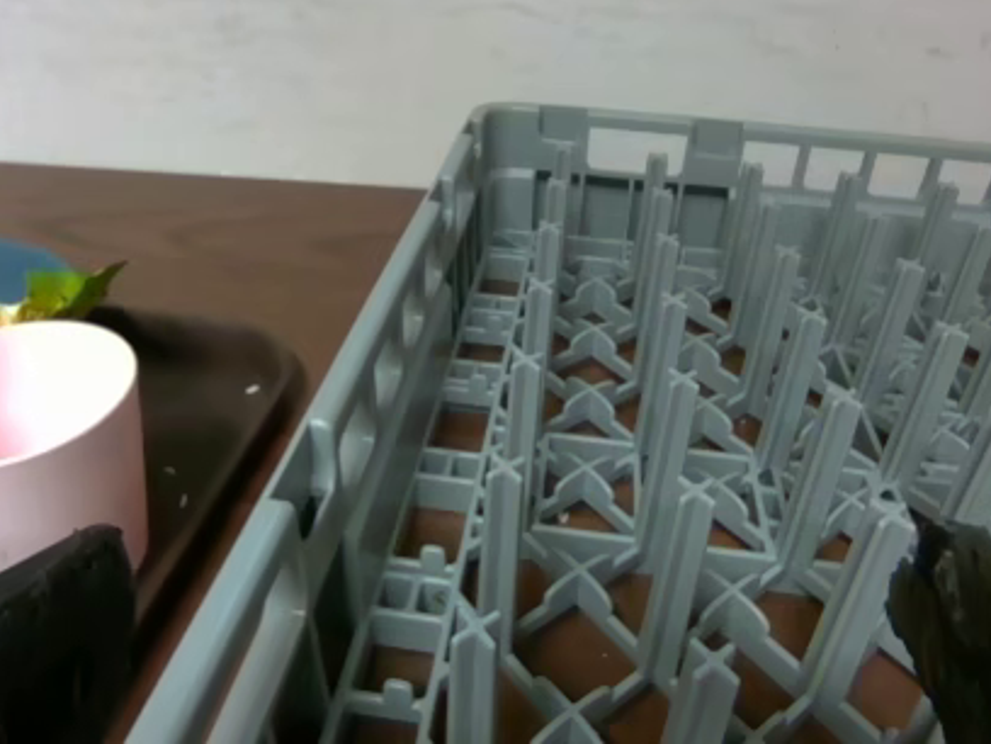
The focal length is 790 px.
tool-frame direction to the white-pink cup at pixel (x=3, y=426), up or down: down
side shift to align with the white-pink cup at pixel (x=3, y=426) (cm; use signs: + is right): -17.7
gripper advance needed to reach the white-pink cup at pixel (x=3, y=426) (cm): 15.8
